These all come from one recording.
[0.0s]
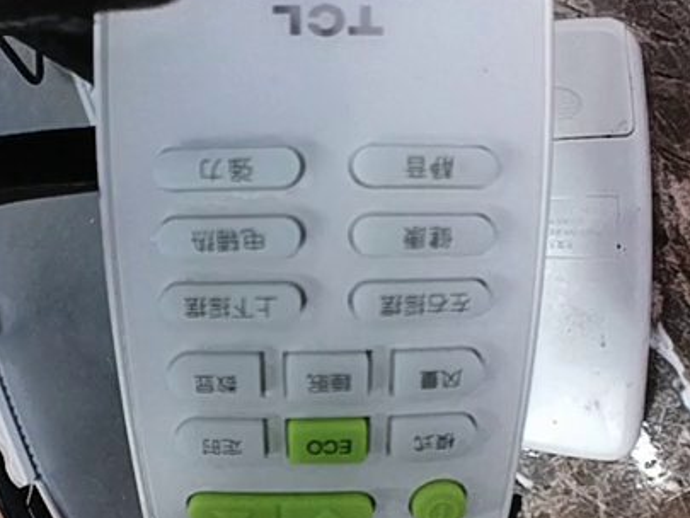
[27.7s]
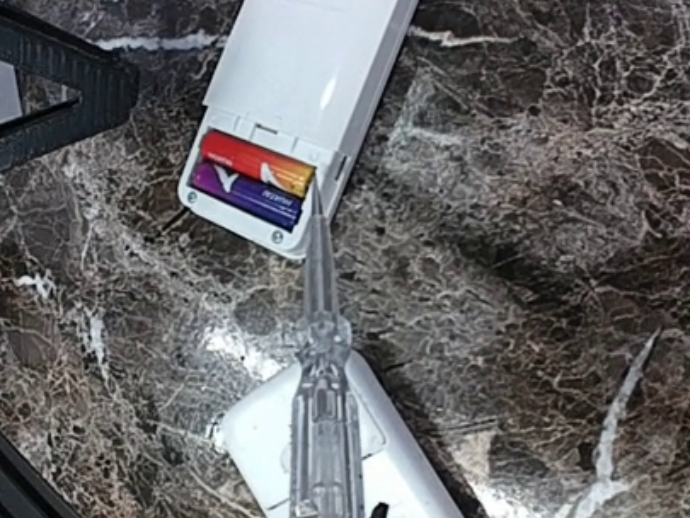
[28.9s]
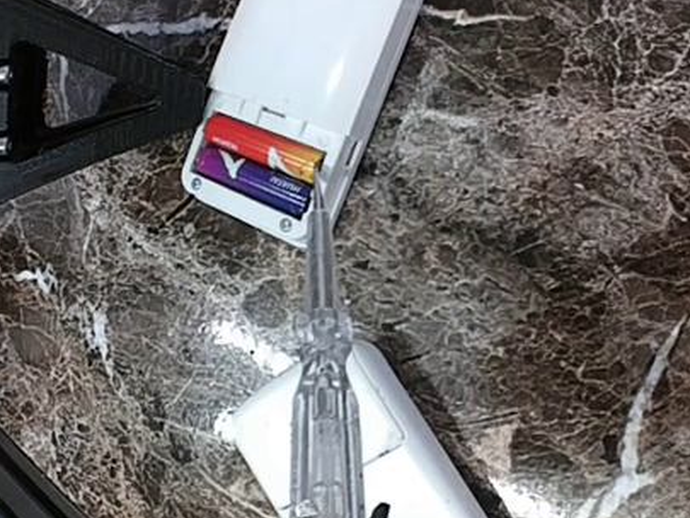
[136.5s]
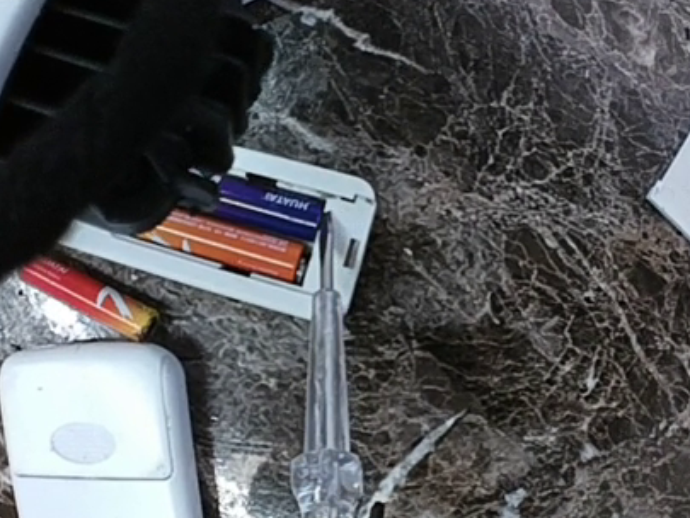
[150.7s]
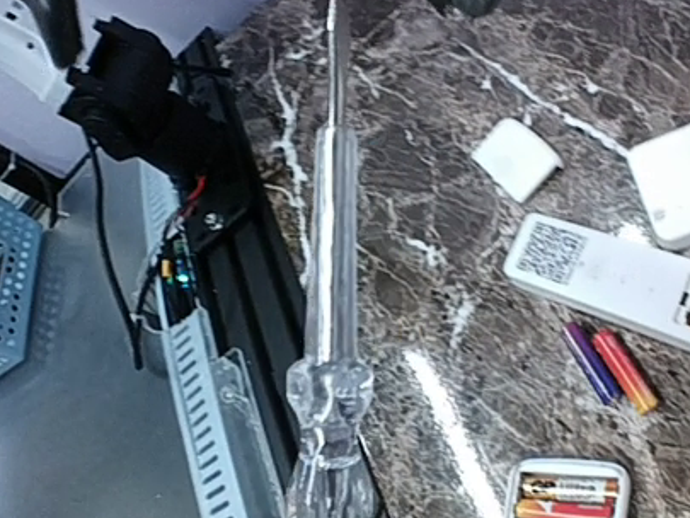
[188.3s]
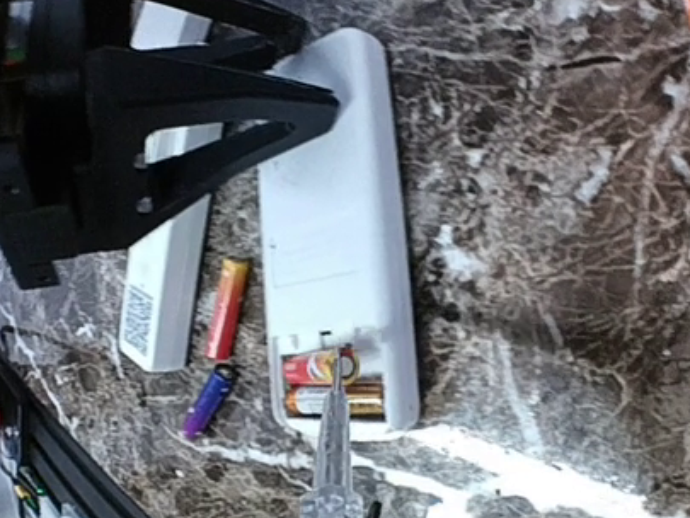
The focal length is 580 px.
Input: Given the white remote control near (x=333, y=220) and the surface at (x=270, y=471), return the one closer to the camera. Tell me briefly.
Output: The white remote control near (x=333, y=220) sits closer.
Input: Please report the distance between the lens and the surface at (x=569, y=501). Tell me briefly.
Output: Close to 5.4 inches.
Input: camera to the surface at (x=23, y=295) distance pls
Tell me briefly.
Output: Looks like 18.0 inches.
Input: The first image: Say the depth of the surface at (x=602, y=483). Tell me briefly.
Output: Roughly 7.1 inches.
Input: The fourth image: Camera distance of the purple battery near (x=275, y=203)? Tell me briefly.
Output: Roughly 5.3 inches from the viewpoint.
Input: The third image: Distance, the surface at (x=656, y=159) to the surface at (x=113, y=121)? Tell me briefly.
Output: 6.4 inches
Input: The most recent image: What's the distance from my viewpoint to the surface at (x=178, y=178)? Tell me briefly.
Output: Looks like 6.7 inches.
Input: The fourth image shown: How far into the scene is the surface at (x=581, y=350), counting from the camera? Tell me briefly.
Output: Its depth is about 6.1 inches.
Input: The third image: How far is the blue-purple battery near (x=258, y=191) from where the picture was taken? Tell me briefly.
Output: Estimated at 6.8 inches.
